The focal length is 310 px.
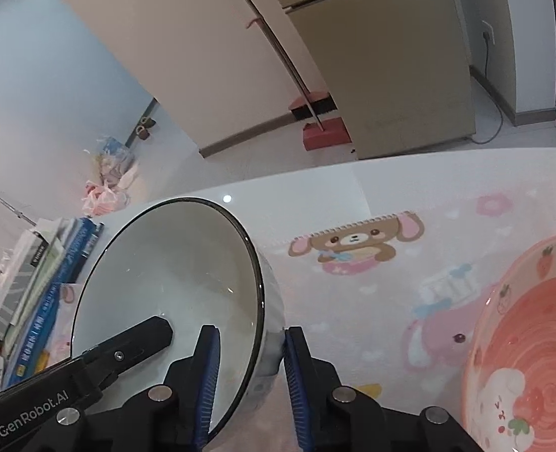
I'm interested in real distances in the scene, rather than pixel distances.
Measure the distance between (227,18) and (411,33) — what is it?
2.698 ft

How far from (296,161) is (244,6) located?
2.557 feet

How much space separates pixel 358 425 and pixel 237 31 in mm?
1503

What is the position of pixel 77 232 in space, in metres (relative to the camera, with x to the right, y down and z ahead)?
(-0.286, 0.003, 0.378)

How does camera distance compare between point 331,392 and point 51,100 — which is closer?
point 331,392

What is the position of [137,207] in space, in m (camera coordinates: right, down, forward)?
(-0.191, -0.028, 0.394)

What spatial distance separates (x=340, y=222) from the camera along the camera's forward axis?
22.8 centimetres

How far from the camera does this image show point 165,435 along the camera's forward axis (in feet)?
0.19

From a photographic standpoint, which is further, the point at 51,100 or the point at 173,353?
the point at 51,100

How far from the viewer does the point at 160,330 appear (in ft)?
0.50

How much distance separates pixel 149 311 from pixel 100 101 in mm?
3125

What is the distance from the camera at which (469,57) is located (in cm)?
119.2

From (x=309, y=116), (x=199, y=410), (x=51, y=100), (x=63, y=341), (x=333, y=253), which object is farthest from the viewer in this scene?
(x=51, y=100)

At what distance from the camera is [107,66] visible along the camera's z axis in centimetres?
259.0

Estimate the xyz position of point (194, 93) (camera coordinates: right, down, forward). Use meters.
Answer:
(-0.433, -0.722, 1.521)

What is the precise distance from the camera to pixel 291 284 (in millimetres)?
216

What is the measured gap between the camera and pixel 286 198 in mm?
269

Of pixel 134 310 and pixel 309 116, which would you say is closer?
pixel 134 310

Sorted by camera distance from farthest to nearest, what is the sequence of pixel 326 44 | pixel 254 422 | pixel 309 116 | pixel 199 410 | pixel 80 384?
pixel 309 116 > pixel 326 44 > pixel 254 422 > pixel 80 384 > pixel 199 410

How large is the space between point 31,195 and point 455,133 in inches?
102.97

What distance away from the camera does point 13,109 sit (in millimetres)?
1648

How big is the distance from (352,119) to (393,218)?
0.96m

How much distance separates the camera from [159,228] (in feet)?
0.47
